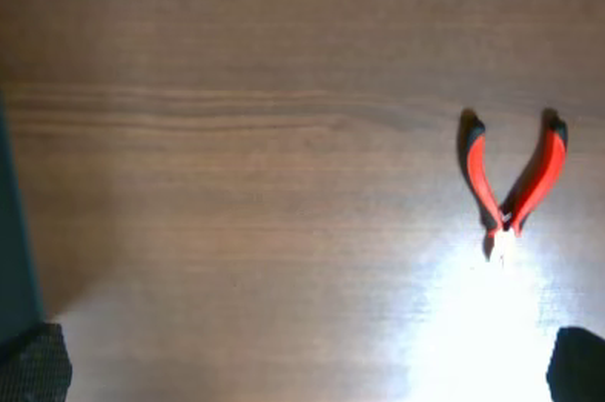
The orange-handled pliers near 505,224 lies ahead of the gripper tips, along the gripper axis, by 23 cm.
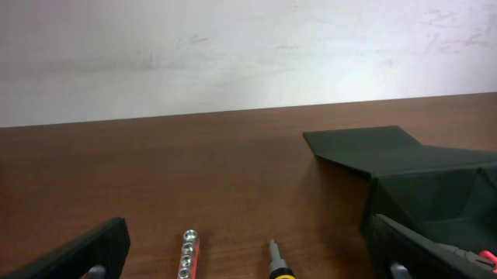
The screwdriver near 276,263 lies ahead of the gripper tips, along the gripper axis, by 10 cm.
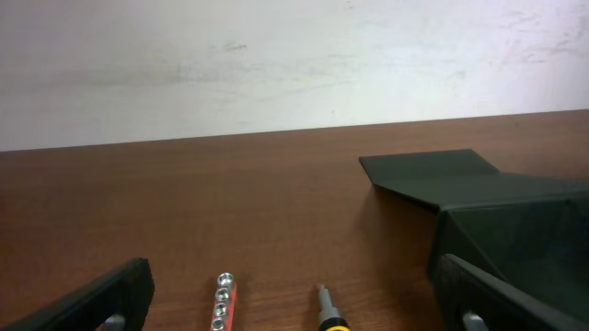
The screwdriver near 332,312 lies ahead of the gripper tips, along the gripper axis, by 10 cm.
